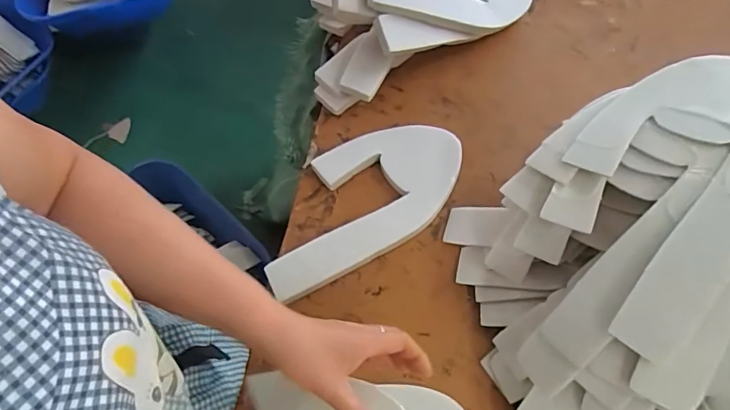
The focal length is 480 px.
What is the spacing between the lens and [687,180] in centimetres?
47.4

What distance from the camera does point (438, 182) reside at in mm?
676

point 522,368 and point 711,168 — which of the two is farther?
point 522,368

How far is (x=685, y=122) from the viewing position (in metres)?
0.497

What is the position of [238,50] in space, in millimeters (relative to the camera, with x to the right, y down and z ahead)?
(-448, -545, 1682)

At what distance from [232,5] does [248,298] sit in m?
1.681

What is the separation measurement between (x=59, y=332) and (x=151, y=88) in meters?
1.533

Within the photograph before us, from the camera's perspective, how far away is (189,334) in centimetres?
44.6

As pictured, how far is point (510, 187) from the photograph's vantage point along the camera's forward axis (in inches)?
21.62

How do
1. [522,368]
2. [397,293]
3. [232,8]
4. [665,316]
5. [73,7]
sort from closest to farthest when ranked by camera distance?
[665,316] < [522,368] < [397,293] < [73,7] < [232,8]

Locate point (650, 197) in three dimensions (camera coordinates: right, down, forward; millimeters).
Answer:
(295, -8, 494)

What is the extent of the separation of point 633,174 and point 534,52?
1.232 ft

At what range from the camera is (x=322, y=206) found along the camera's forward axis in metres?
0.689

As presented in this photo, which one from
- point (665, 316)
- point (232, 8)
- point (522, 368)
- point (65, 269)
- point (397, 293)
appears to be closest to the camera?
point (65, 269)

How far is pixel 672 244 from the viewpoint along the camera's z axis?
17.63 inches

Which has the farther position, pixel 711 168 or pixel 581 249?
pixel 581 249

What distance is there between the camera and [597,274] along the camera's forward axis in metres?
0.486

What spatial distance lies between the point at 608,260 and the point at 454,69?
0.451 m

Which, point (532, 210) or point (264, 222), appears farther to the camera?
point (264, 222)

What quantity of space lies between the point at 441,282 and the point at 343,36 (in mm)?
477

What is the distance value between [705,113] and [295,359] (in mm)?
476

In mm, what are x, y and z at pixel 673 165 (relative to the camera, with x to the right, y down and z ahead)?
(315, -41, 486)

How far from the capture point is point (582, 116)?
0.545 metres
